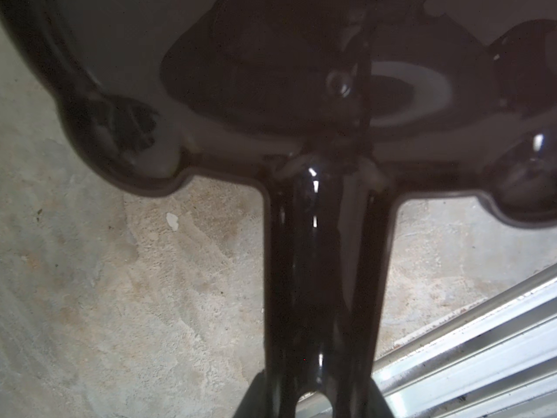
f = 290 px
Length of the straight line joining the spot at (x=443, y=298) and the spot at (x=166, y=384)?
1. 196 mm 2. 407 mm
1
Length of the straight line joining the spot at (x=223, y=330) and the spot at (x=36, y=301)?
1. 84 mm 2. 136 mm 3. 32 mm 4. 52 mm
2
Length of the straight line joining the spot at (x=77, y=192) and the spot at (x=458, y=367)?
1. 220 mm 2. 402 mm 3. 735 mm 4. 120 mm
1
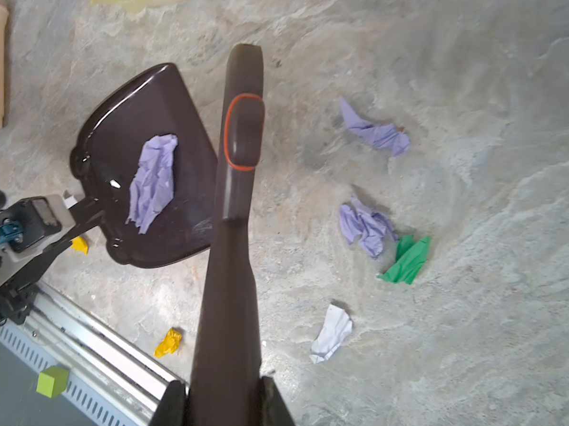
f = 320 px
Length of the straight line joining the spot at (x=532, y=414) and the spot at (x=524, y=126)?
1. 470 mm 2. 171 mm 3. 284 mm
3
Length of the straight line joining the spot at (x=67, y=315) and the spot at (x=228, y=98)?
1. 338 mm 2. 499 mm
2
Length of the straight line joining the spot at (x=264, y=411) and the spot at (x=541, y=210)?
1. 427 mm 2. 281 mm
1
